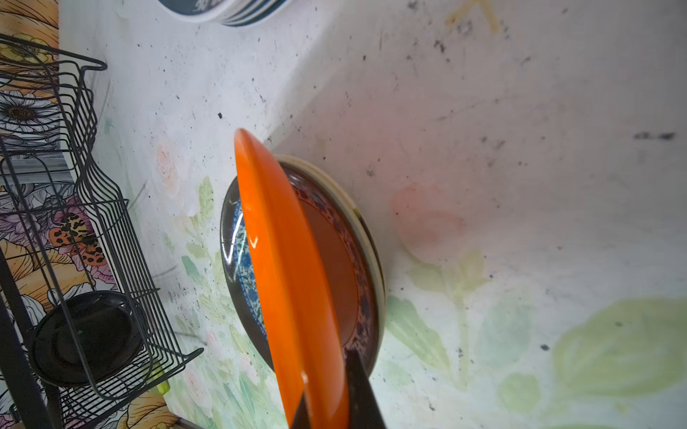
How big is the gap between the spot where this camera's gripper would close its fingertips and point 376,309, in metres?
0.034

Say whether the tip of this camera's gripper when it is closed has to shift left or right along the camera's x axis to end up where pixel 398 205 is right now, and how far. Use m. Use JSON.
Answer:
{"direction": "right", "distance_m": 0.035}

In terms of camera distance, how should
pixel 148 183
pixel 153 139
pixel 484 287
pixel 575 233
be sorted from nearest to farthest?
pixel 575 233
pixel 484 287
pixel 153 139
pixel 148 183

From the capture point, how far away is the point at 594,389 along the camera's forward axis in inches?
3.98

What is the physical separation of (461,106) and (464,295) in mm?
84

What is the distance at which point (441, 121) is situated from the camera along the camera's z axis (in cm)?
11.0

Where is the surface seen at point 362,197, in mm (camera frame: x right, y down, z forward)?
(15, -16, 143)

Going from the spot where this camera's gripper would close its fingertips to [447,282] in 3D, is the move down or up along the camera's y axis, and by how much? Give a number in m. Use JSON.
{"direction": "up", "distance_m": 0.023}

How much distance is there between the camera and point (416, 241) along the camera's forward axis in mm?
131

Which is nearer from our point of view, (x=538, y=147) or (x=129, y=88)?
(x=538, y=147)

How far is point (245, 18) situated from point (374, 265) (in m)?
0.135

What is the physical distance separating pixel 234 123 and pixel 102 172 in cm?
42.9

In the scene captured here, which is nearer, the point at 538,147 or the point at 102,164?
the point at 538,147

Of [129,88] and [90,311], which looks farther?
[90,311]

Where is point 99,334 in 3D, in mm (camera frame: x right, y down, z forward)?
(-436, 183, 440)

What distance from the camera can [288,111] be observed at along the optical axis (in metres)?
0.160

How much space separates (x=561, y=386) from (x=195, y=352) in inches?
15.63

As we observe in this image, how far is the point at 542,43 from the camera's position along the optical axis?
3.40 inches

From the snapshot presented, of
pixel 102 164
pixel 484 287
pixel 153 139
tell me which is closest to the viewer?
pixel 484 287

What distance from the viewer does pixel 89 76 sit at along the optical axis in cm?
36.3

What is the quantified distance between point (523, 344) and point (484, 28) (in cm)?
12.9

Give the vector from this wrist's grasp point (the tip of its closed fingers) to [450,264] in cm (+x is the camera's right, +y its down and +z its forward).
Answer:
(5.9, -3.2, 2.9)

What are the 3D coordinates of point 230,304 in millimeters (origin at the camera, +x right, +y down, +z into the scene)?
(-121, 82, 275)

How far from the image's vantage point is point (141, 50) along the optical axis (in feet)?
0.834

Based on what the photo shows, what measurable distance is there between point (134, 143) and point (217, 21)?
0.295 meters

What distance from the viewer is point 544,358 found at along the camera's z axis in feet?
0.358

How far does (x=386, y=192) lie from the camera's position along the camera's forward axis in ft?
0.438
